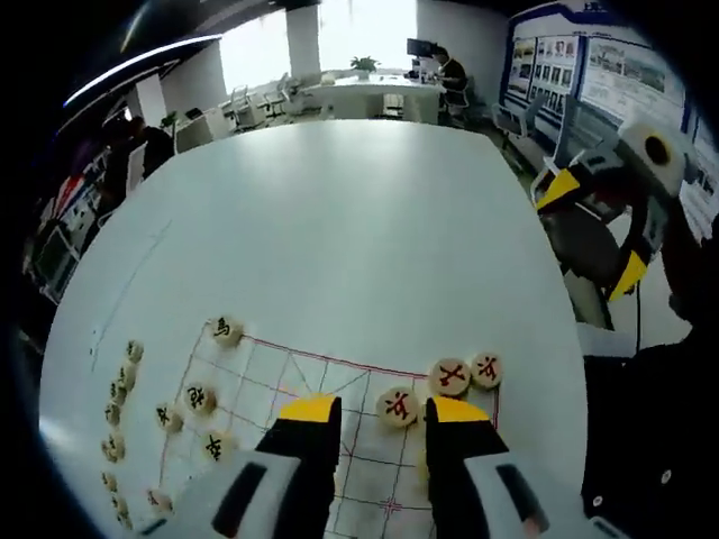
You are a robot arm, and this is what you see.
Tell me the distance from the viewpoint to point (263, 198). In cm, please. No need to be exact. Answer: 28 cm.
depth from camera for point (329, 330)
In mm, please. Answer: Depth: 175 mm.
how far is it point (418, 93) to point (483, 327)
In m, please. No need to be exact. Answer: Around 1.93 m.
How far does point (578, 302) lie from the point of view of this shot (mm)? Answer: Close to 1020 mm.
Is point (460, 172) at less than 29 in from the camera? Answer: yes
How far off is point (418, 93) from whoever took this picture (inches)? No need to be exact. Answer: Somewhere near 52 in.
